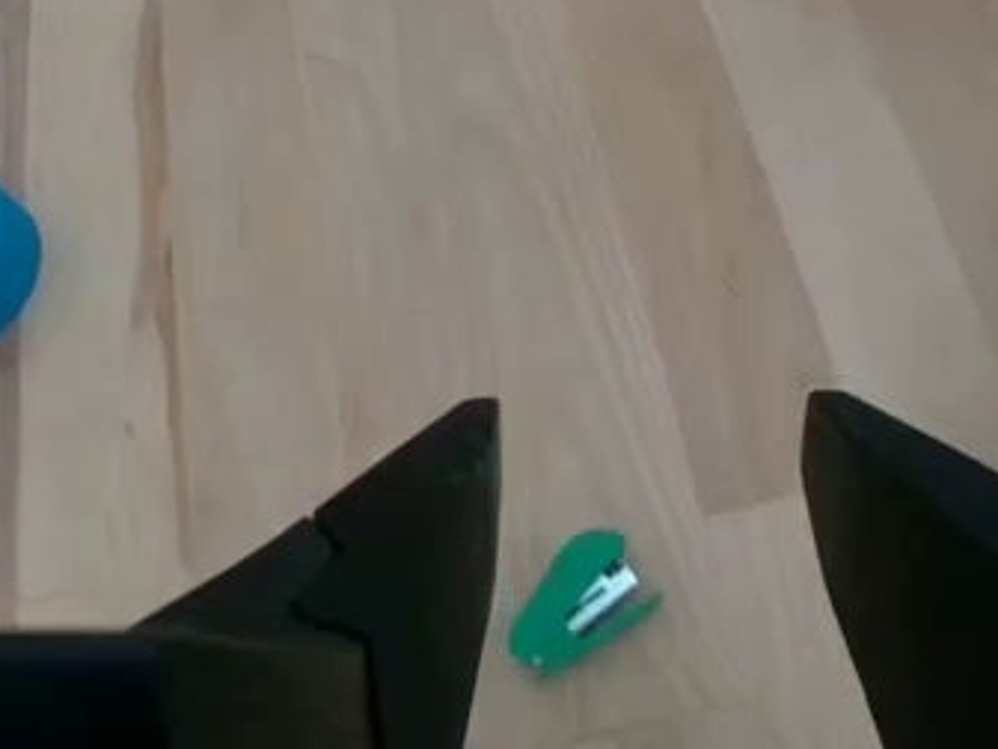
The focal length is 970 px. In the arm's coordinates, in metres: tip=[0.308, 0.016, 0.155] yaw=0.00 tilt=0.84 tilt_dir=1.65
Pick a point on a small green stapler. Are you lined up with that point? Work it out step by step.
Small green stapler: pixel (580, 601)
Going straight down, the gripper lands at: (648, 615)
Gap right in the picture: about -0.016 m
Gap up in the picture: about 0.002 m
Picture right, in the arm's axes = (cos(yaw), sin(yaw)) = (cos(0.00), sin(0.00)) = (1.000, 0.000)
Picture up, in the arm's axes = (-sin(yaw), cos(yaw)) = (0.000, 1.000)
Move = gap right * picture right + gap up * picture up = -0.016 * (1.000, 0.000) + 0.002 * (0.000, 1.000) = (-0.016, 0.002) m
New position = tip + move = (0.308, 0.016) + (-0.016, 0.002) = (0.292, 0.018) m
Distance to move = sqrt((-0.016)^2 + 0.002^2) = 0.016 m
Lined up (within 0.02 m)? 0.016 < 0.02, so yes
